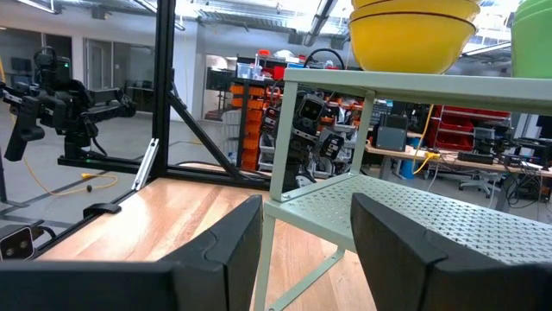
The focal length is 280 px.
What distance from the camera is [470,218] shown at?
1.013ft

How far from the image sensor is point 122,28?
4.429m

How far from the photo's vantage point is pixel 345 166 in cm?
233.4

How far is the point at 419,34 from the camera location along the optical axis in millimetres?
243

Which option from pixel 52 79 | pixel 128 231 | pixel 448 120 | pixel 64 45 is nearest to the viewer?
pixel 128 231

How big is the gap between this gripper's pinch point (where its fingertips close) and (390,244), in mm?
41

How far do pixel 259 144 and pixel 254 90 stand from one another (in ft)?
1.890

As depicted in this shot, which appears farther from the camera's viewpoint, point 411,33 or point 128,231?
point 128,231

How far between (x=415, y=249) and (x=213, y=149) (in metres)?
0.723

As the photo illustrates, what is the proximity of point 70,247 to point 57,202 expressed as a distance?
2.676 m

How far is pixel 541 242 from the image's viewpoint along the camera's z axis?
268 millimetres

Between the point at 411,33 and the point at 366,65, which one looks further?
the point at 366,65

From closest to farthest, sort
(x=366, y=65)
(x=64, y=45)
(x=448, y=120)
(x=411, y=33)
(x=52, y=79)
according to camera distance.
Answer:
(x=411, y=33) → (x=366, y=65) → (x=52, y=79) → (x=448, y=120) → (x=64, y=45)

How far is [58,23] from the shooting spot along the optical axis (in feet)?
14.035

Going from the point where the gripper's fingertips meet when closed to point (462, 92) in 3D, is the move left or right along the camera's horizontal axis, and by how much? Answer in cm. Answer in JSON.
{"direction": "right", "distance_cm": 11.3}

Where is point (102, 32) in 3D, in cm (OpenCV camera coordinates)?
(-280.0, -200.7, 439.2)

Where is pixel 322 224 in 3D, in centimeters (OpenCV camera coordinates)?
(4.0, 5.9, 24.8)

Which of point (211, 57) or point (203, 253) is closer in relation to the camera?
point (203, 253)

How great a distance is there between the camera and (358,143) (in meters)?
0.441

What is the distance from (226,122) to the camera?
116.07 inches

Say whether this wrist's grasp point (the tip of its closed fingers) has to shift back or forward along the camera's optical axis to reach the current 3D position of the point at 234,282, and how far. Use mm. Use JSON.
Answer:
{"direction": "back", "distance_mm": 44}

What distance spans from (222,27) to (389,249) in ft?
16.683

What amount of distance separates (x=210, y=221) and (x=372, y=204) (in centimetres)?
49.9

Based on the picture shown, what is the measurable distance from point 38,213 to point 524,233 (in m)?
2.981

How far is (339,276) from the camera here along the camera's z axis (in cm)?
42.7

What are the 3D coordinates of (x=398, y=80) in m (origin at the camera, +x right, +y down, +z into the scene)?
(0.095, -0.060, 0.216)

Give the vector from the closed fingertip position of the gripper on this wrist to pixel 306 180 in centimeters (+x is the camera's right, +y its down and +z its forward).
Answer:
(7.4, 4.5, 68.3)
